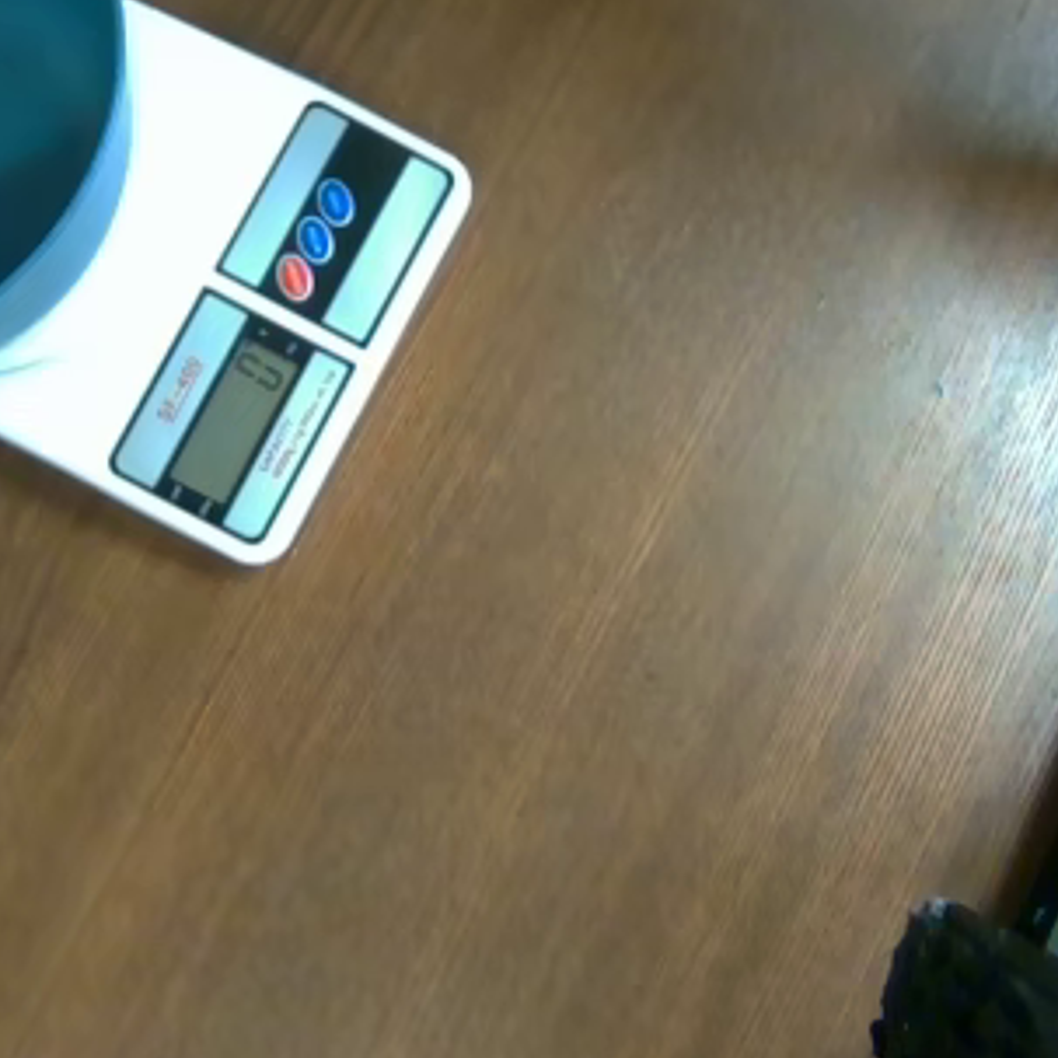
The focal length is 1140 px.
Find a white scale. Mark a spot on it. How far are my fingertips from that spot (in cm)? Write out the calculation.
Where the fingertips would meet: at (369, 955), depth ≈ 9.5 cm
White scale: at (186, 382), depth ≈ 36.6 cm
Ahead = object depth - fingertip depth = 36.6 - 9.5 = 27.1 cm
Right of the fingertips ≈ -6.1 cm
Down from the fingertips ≈ -8.9 cm
Distance = √(ahead² + right² + down²) = √(27.1² + (-6.1)² + (-8.9)²) = 29.2 cm
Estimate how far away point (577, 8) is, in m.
0.403
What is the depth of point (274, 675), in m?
0.373
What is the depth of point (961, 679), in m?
0.364
